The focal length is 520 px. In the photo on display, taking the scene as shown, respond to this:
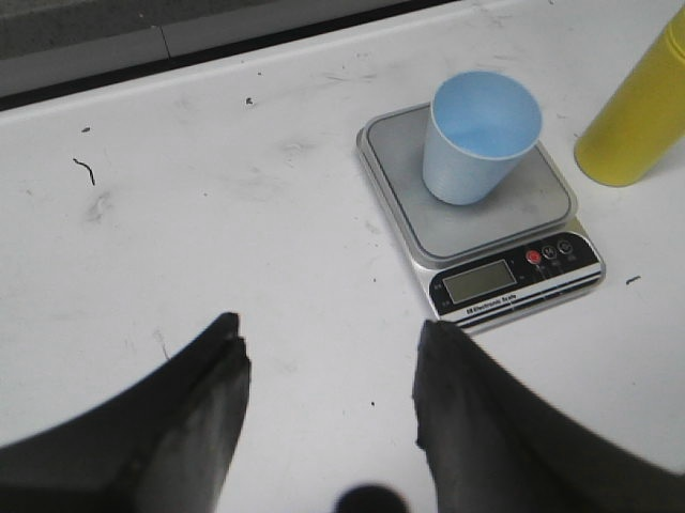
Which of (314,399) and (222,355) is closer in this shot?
(222,355)

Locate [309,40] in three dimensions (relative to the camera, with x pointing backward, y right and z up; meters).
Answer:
(-0.543, -0.034, 0.199)

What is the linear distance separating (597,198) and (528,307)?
145 mm

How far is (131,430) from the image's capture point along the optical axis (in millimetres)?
71

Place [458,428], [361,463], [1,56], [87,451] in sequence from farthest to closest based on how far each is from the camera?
1. [1,56]
2. [361,463]
3. [458,428]
4. [87,451]

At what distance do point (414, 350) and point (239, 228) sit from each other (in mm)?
174

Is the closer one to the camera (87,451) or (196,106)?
(87,451)

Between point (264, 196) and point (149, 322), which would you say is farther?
point (264, 196)

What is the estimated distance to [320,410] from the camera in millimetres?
375

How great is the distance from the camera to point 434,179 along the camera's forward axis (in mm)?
396

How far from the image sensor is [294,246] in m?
0.434

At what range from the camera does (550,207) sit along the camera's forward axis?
16.60 inches

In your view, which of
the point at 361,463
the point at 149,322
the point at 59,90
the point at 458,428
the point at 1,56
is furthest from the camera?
the point at 59,90

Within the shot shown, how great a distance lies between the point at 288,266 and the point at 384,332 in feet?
0.307

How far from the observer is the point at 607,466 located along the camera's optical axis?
0.067 metres

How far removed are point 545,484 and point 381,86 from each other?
48.6 centimetres

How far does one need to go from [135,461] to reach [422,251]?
34.6 cm

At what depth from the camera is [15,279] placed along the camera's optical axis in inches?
16.07

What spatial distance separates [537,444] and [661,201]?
48.1cm

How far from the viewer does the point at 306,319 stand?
0.405 metres

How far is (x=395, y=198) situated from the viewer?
1.368 feet

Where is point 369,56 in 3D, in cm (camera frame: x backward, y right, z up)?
(-53.8, 2.7, 18.1)

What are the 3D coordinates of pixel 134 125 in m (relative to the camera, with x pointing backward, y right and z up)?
(-0.482, -0.191, 0.098)
